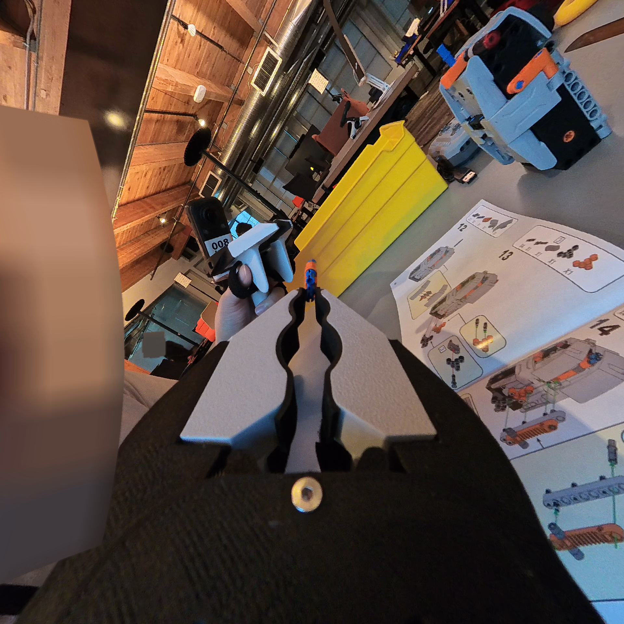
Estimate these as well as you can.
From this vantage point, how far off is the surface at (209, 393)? The camera depth at the surface at (209, 393) is 7.5 cm.
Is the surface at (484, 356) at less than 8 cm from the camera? no
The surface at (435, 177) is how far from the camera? From where the picture was taken, the surface at (435, 177) is about 34.1 cm away.
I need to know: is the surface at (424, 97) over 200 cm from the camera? yes
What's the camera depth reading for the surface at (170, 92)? The surface at (170, 92) is at a depth of 420.7 cm.
